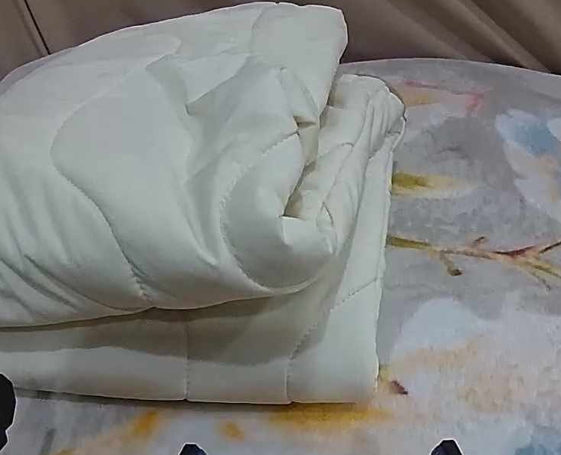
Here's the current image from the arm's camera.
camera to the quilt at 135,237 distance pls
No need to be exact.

About 135 mm

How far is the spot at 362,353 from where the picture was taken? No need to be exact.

About 164 mm

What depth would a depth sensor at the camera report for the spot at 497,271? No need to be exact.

About 242 mm

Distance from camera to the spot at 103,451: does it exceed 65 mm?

Yes

